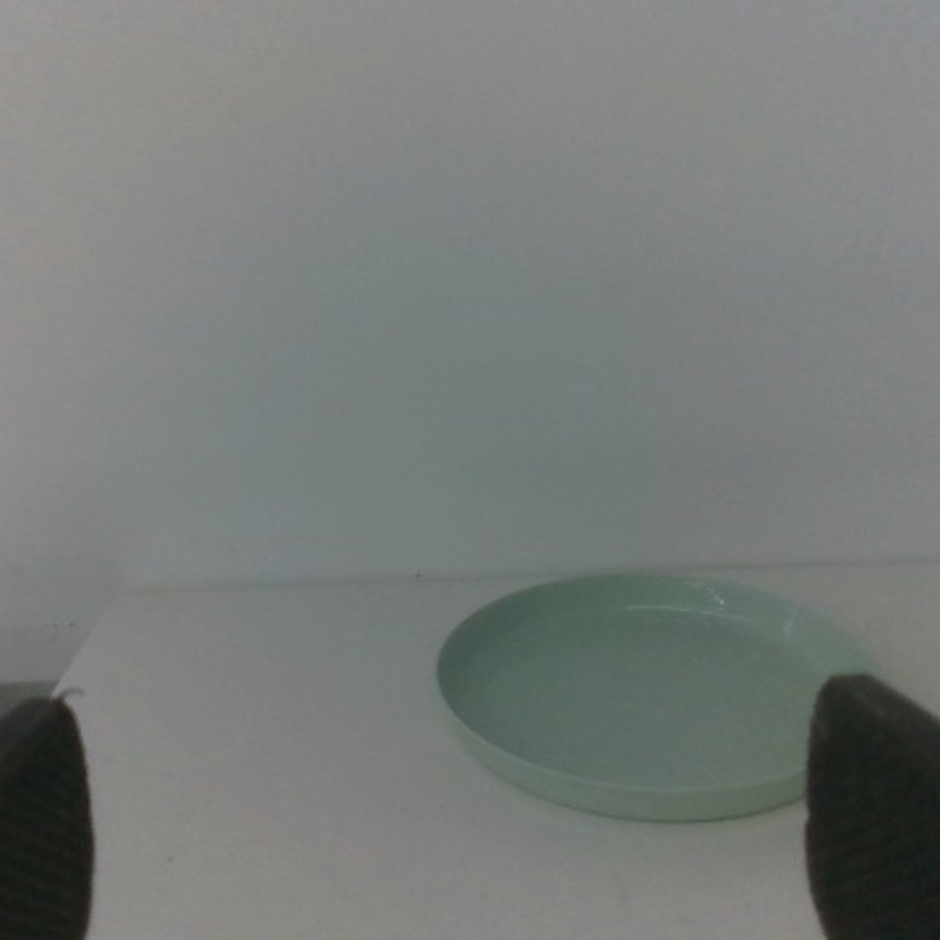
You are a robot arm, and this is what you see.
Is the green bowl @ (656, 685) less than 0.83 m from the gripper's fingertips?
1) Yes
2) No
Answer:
1
